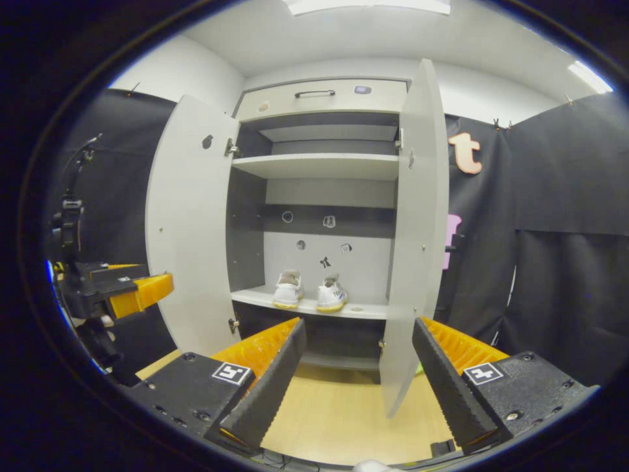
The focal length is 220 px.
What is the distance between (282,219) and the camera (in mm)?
814

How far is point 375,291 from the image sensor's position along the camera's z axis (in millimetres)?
739

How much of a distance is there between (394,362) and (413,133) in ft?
1.599

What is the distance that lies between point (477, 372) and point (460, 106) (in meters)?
1.423

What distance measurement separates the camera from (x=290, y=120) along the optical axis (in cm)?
54.5

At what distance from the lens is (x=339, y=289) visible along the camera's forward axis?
540mm

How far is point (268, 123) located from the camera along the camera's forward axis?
22.23 inches

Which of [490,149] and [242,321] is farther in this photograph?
[490,149]

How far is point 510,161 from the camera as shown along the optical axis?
703 millimetres

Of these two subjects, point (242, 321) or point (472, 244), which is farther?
point (472, 244)

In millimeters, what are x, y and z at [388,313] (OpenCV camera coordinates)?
(172, 214, 449)

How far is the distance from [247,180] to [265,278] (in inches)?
17.62

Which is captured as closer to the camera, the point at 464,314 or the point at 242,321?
the point at 242,321

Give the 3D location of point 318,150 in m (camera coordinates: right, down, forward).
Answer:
(0.003, -0.378, 0.760)

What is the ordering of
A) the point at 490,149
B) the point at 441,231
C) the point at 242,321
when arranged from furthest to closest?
1. the point at 490,149
2. the point at 242,321
3. the point at 441,231

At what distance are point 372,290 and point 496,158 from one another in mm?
1056

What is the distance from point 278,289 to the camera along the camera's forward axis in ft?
1.699

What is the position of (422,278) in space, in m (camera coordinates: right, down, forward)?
(0.133, 0.062, 0.232)

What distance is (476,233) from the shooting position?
0.816m

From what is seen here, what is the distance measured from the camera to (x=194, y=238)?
443mm

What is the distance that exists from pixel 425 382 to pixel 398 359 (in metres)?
0.385

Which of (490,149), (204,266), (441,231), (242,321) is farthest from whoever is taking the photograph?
(490,149)

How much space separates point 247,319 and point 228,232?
339 millimetres
